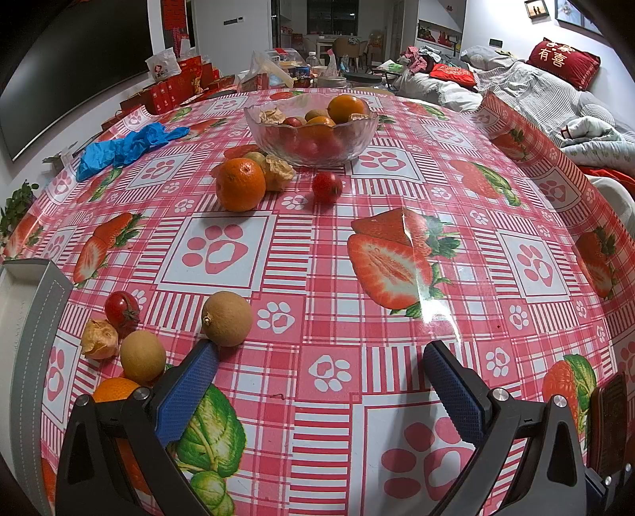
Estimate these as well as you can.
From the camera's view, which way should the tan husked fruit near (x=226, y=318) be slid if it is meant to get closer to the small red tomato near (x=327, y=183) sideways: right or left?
right
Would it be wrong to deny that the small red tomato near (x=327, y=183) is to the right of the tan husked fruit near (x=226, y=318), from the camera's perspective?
yes
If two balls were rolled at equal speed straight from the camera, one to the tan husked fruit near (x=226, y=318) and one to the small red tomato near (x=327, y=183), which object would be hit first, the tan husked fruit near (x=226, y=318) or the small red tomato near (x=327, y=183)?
the tan husked fruit
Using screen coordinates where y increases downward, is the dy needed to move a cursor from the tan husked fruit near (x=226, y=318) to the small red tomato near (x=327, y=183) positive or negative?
negative
